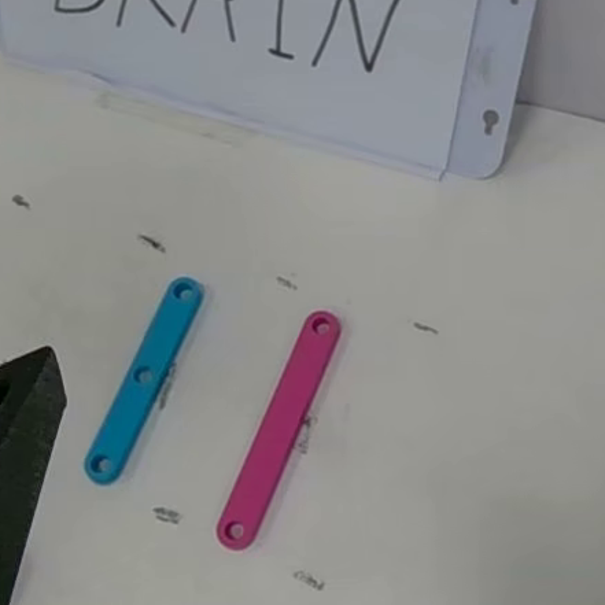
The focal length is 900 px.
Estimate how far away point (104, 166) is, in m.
0.523
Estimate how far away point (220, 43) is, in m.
0.499
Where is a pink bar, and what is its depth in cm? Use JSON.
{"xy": [303, 375], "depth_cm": 44.6}
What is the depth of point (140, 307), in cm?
48.1
